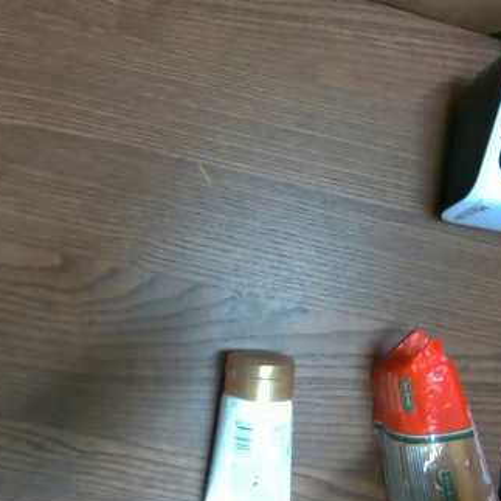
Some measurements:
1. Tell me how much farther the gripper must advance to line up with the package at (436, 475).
About 18.6 cm
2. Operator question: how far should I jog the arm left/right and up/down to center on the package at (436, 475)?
Right by 14.8 cm; down by 20.6 cm
